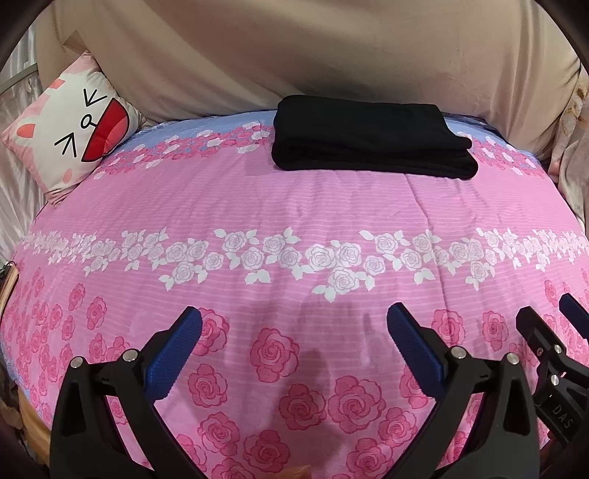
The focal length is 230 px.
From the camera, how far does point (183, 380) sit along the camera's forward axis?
12.5cm

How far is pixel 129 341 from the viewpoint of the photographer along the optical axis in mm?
141

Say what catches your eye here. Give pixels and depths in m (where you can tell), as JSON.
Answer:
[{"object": "beige cloth", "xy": [294, 55], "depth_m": 0.306}, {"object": "cartoon-face cushion", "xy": [74, 125]}, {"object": "black pants", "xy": [371, 139], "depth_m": 0.255}, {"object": "rose-printed pink bedspread", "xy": [294, 206], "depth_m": 0.237}]

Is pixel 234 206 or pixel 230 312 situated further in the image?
pixel 234 206

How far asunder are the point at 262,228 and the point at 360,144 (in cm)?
15.9

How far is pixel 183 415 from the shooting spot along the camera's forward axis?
107 mm

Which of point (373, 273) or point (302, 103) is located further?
point (302, 103)

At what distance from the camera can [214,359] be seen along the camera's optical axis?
0.452 ft

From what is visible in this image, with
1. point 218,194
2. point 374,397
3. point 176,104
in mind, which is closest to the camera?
point 374,397

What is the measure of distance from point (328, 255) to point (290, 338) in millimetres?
79

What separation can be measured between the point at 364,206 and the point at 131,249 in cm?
26.6

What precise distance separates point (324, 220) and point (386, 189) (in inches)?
3.68

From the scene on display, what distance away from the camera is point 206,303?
168mm

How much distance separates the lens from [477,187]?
0.251 meters

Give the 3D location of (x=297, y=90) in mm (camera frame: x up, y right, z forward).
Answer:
(309, 8, 395)

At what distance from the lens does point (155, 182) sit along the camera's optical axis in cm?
30.2

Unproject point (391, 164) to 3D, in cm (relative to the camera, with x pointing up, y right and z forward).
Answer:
(9.9, 12.9, 26.6)

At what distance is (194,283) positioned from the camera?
0.180 meters
